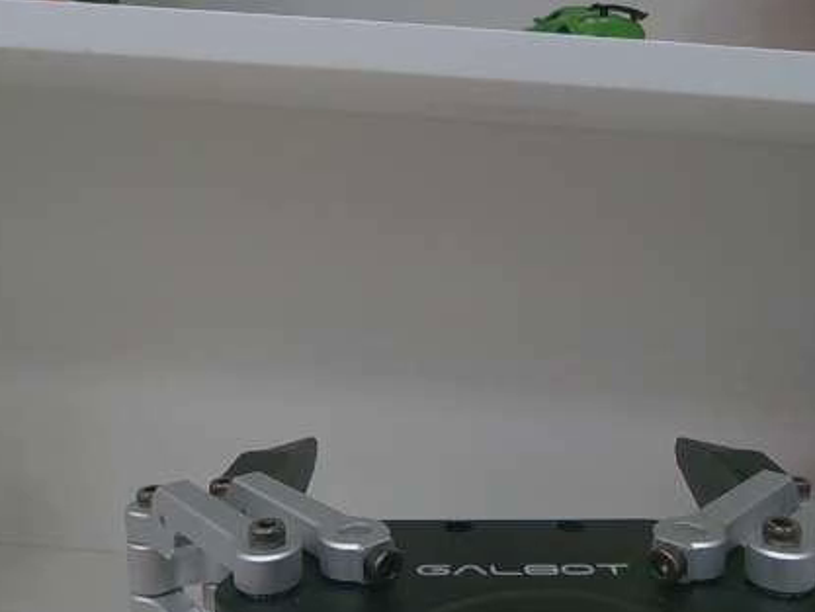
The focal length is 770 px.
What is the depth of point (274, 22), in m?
0.275
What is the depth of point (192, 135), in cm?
51.9
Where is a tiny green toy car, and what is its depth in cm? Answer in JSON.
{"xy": [600, 20], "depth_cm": 32.5}
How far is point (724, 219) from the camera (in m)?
0.516
